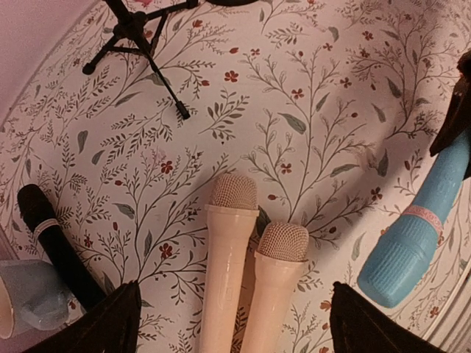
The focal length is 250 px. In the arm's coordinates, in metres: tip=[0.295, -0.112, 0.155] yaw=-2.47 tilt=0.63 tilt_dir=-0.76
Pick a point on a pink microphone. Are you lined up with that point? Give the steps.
Pink microphone: at (232, 207)
Spot straight below the gripper: (249, 251)
Offset right in the picture ≈ -0.011 m
Offset up in the picture ≈ 0.044 m
Picture right, in the arm's axes = (cos(yaw), sin(yaw)) = (cos(-2.47), sin(-2.47)) = (-0.783, -0.622)
Picture up, in the arm's axes = (-sin(yaw), cos(yaw)) = (0.622, -0.783)
Move = offset right × picture right + offset up × picture up = -0.011 × (-0.783, -0.622) + 0.044 × (0.622, -0.783) = (0.036, -0.028) m
New position = tip + move = (0.295, -0.112) + (0.036, -0.028) = (0.331, -0.140) m
Distance to move = √(0.036² + (-0.028)²) = 0.046 m
Lined up (within 0.02 m)? 0.046 ≥ 0.02, so no
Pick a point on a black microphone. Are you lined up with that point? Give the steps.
Black microphone: at (37, 209)
Spot straight below the gripper: (249, 251)
Offset right in the picture ≈ -0.256 m
Offset up in the picture ≈ 0.035 m
Picture right, in the arm's axes = (cos(yaw), sin(yaw)) = (cos(-2.47), sin(-2.47)) = (-0.783, -0.622)
Picture up, in the arm's axes = (-sin(yaw), cos(yaw)) = (0.622, -0.783)
Move = offset right × picture right + offset up × picture up = -0.256 × (-0.783, -0.622) + 0.035 × (0.622, -0.783) = (0.222, 0.132) m
New position = tip + move = (0.295, -0.112) + (0.222, 0.132) = (0.517, 0.020) m
Distance to move = √(0.222² + 0.132²) = 0.258 m
Lined up (within 0.02 m)? 0.258 ≥ 0.02, so no
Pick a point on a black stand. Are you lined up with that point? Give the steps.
Black stand: at (131, 22)
Spot straight below the gripper: (249, 251)
Offset right in the picture ≈ -0.116 m
Offset up in the picture ≈ 0.234 m
Picture right, in the arm's axes = (cos(yaw), sin(yaw)) = (cos(-2.47), sin(-2.47)) = (-0.783, -0.622)
Picture up, in the arm's axes = (-sin(yaw), cos(yaw)) = (0.622, -0.783)
Move = offset right × picture right + offset up × picture up = -0.116 × (-0.783, -0.622) + 0.234 × (0.622, -0.783) = (0.236, -0.111) m
New position = tip + move = (0.295, -0.112) + (0.236, -0.111) = (0.531, -0.223) m
Distance to move = √(0.236² + (-0.111)²) = 0.261 m
Lined up (within 0.02 m)? 0.261 ≥ 0.02, so no
